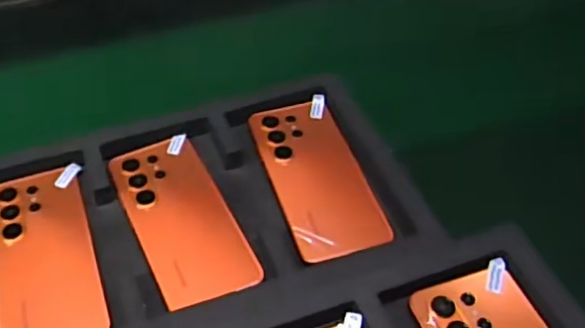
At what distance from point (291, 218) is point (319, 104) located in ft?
0.438

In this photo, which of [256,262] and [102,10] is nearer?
[256,262]

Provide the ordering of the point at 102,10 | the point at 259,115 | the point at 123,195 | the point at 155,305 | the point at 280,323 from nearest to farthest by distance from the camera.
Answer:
1. the point at 280,323
2. the point at 155,305
3. the point at 123,195
4. the point at 259,115
5. the point at 102,10

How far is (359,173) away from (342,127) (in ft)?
0.176

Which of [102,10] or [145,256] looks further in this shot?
[102,10]

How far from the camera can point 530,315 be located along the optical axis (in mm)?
428

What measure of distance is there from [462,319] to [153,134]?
305 millimetres

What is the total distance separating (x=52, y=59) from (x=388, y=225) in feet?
2.487

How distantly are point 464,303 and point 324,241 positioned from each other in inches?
4.50

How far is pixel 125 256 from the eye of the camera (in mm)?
482

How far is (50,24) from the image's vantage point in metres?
1.022

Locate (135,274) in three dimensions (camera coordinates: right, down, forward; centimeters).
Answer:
(-12.1, 8.6, 47.1)

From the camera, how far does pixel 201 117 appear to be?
572mm

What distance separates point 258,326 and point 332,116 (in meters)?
0.241

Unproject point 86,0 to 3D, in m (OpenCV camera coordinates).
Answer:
(-0.342, -0.270, 1.016)

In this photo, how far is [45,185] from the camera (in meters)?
0.523

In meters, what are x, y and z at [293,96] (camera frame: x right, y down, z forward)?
(0.000, -0.064, 0.602)

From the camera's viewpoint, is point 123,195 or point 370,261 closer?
point 370,261

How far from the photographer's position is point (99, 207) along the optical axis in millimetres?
512

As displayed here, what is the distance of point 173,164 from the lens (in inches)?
21.32

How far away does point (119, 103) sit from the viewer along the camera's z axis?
1073mm

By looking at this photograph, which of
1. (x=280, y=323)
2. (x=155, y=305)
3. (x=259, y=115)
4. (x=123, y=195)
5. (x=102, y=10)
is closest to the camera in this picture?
(x=280, y=323)

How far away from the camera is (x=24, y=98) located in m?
1.046
